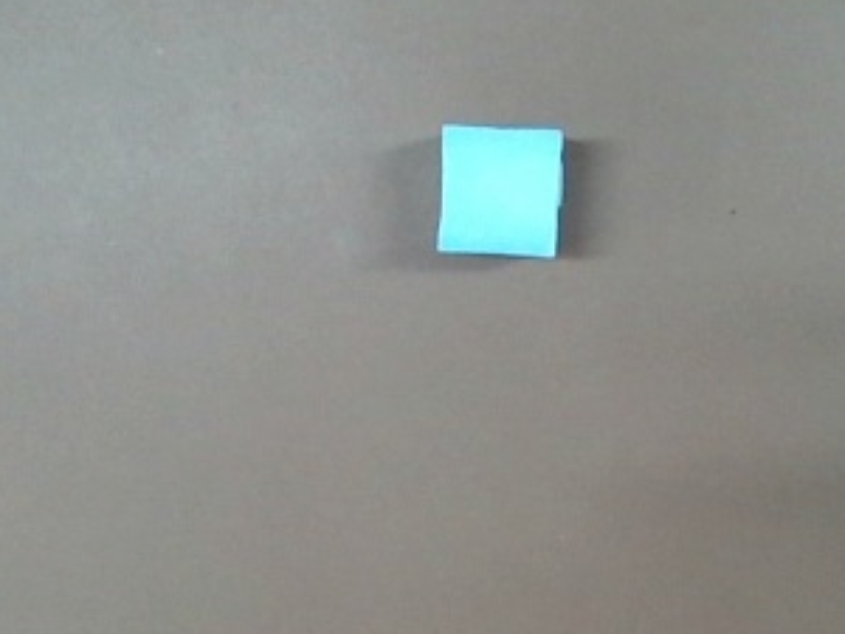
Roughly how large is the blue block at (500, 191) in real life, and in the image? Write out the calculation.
Real size ≈ 6.1 cm
Edges: (497, 256), (504, 129)
Size in pixels = √((504 − 497)² + (256 − 129)²) = 127 px
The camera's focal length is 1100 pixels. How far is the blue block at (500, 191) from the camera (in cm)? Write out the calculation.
Distance from the camera = focal length × real size ÷ size in pixels = 1100 × 6.1 ÷ 127 = 52.8 cm
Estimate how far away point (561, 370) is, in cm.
61.1
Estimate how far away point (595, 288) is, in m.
0.60
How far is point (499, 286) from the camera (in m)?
0.60
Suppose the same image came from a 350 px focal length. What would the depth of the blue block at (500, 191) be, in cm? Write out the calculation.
Distance from the camera = focal length × real size ÷ size in pixels = 350 × 6.1 ÷ 127 = 16.8 cm
